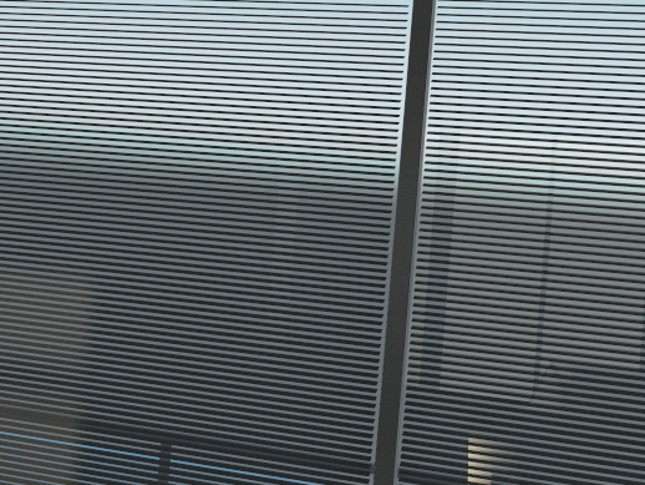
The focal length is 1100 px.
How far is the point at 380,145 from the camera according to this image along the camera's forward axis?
9.04 ft

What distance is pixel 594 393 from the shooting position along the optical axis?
2.64 m

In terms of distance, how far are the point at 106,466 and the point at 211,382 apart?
375 mm

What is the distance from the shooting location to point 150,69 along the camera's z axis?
2952 mm

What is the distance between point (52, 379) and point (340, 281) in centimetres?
85

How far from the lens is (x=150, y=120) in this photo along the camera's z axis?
2.93m

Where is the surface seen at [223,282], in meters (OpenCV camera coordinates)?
(-0.26, 0.10, 2.88)

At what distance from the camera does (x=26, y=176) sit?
3049mm

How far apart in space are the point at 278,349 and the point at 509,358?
577mm

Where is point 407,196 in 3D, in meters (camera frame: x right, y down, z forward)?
(0.21, -0.12, 2.75)

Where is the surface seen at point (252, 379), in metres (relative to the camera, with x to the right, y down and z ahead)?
(-0.18, 0.35, 2.86)

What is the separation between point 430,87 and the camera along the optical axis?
2730mm

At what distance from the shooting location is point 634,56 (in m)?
2.60

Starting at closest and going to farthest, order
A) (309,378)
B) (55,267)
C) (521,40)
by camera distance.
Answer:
(521,40) → (309,378) → (55,267)

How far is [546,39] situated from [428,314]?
2.38 ft

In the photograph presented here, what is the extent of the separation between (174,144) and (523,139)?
0.91 m

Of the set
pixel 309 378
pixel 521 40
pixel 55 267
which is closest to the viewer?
pixel 521 40

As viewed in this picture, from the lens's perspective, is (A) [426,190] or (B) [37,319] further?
(B) [37,319]

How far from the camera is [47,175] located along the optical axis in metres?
3.00

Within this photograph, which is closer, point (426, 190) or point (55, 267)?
point (426, 190)

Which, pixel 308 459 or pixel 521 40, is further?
pixel 308 459

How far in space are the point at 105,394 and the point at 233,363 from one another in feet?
1.23

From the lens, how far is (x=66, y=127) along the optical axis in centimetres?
302
